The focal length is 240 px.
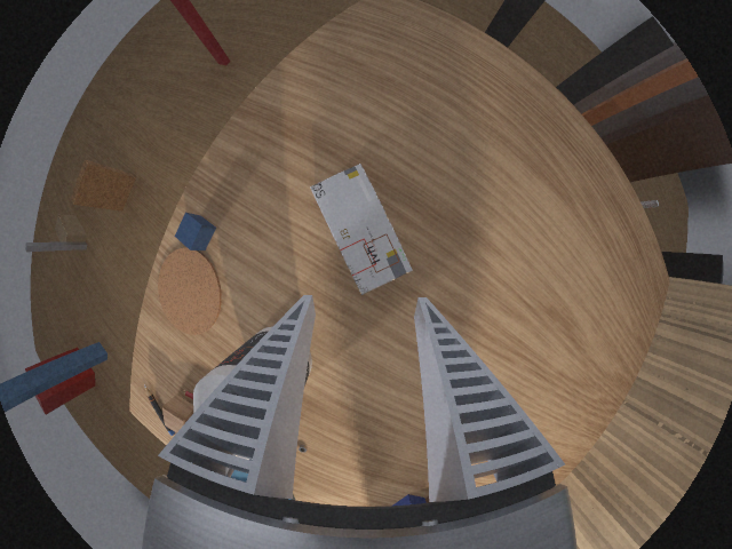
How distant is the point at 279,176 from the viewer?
8.31 inches

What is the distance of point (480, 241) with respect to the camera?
223mm

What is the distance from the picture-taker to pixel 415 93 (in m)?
0.207

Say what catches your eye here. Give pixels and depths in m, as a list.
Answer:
- coaster [190,291]: 0.213 m
- pencil [158,410]: 0.222 m
- box [360,229]: 0.189 m
- cube [195,231]: 0.186 m

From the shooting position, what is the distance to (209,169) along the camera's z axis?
0.678ft

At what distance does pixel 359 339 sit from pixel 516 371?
19.8cm

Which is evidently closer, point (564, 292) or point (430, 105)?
point (430, 105)

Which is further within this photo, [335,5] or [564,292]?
[335,5]

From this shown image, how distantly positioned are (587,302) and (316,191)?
37.0 centimetres

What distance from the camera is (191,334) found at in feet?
0.713

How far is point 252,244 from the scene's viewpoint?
216 mm

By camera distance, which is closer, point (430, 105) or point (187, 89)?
point (430, 105)

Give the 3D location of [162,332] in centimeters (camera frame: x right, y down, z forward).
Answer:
(-25.4, 7.2, 22.0)

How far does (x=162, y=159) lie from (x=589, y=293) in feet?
6.613

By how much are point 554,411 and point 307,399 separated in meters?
0.364

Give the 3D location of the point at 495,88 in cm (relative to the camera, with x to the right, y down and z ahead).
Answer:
(16.3, -23.3, 20.7)

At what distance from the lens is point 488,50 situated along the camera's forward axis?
7.91 inches

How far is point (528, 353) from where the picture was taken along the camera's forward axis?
237mm
